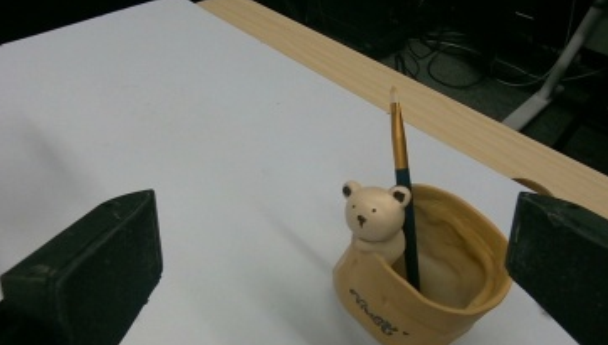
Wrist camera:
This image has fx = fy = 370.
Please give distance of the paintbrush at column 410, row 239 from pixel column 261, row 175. Around 15.5 cm.
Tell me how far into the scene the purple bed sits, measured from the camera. I can't answer that: there isn't a purple bed in the photo.
